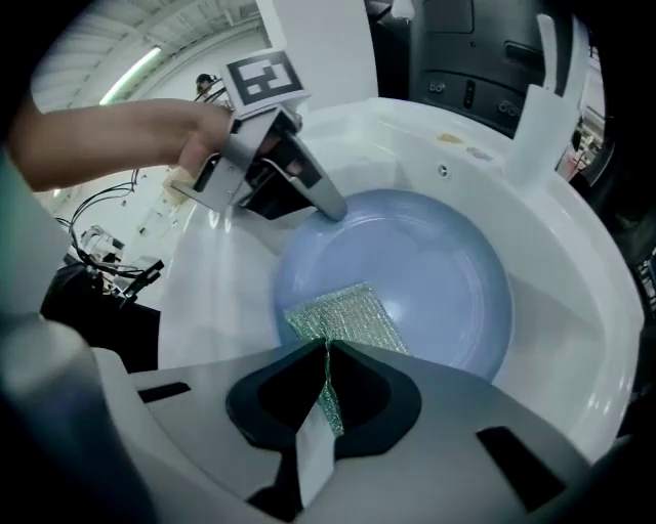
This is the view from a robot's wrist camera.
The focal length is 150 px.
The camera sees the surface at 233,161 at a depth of 10.1 centimetres.
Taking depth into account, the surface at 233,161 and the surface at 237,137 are 2.0 centimetres apart.
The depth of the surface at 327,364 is 9.9 centimetres.
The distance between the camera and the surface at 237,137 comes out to 8.8 centimetres.
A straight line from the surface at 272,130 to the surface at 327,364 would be 18.8 centimetres long.
